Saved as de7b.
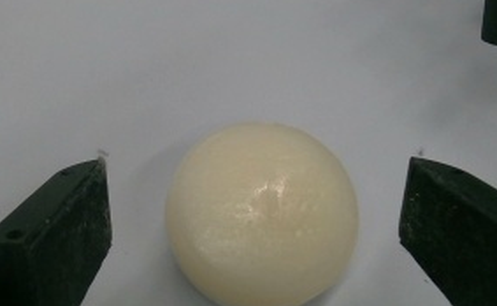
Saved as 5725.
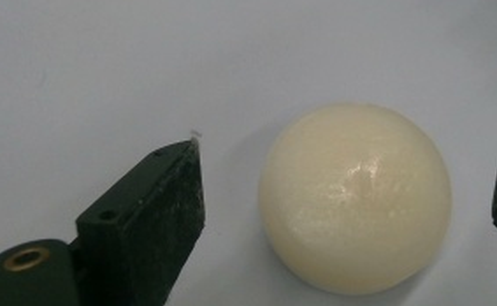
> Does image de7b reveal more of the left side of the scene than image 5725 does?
no
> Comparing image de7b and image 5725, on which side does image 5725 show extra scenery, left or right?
left
